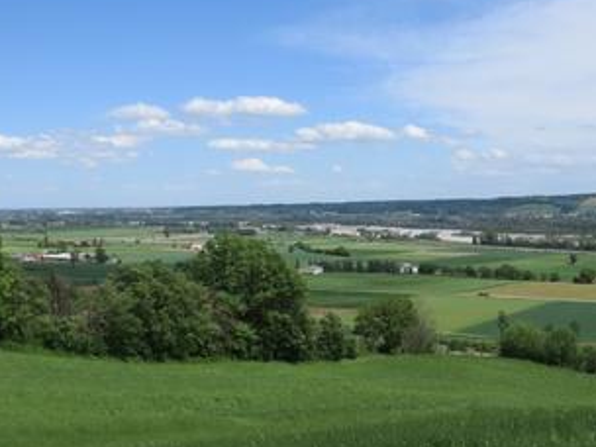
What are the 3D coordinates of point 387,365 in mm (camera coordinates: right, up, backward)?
(5417, -8661, -48142)

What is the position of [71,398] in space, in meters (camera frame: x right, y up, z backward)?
(-7.51, -5.86, -26.73)

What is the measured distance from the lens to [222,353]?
5182 centimetres

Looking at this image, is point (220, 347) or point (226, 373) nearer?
point (226, 373)

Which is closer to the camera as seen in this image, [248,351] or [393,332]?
[248,351]

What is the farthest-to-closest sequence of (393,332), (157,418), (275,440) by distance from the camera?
(393,332)
(157,418)
(275,440)

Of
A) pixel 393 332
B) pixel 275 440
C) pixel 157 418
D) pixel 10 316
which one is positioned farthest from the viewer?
pixel 393 332

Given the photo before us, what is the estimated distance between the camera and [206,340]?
4998 centimetres

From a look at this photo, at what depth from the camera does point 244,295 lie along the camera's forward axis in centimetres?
5426

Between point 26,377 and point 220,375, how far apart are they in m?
9.43

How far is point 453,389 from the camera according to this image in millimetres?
38667

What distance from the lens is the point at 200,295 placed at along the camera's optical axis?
50730 mm

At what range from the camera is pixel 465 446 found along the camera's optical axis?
469 inches

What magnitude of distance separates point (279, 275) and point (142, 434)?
114 feet

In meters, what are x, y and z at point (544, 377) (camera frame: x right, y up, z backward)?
(14.83, -9.32, -47.54)

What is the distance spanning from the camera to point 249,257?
55595mm

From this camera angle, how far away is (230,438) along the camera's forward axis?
1673cm

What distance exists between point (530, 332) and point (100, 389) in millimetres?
44413

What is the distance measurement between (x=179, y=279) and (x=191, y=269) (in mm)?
6089

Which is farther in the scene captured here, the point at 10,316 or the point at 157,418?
the point at 10,316

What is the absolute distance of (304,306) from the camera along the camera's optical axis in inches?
2246

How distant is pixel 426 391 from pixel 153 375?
1236 cm

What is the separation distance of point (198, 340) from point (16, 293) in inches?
444
